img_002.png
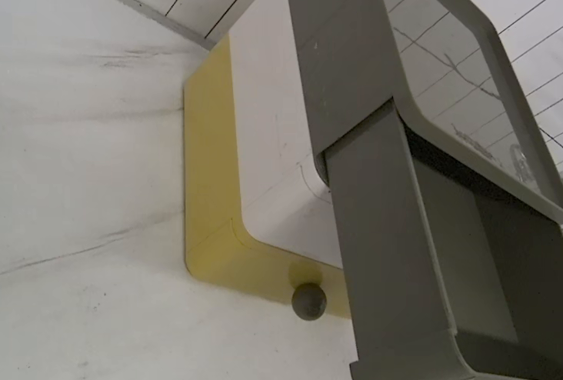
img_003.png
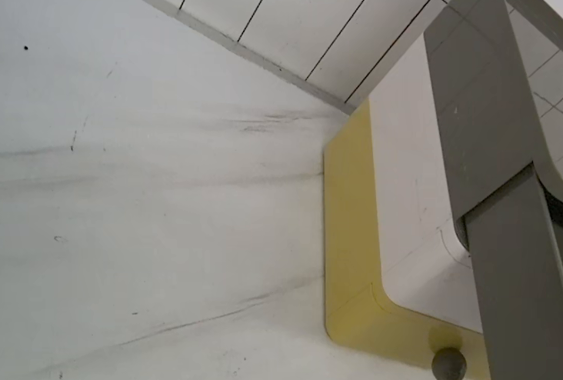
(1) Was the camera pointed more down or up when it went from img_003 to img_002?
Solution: Down.
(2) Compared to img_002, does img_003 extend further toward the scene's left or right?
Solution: Left.
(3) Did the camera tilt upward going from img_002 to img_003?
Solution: Yes.
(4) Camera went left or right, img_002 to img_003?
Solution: Left.
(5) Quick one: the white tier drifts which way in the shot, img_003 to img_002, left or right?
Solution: Left.
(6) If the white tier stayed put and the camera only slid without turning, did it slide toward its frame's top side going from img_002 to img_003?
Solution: Yes.
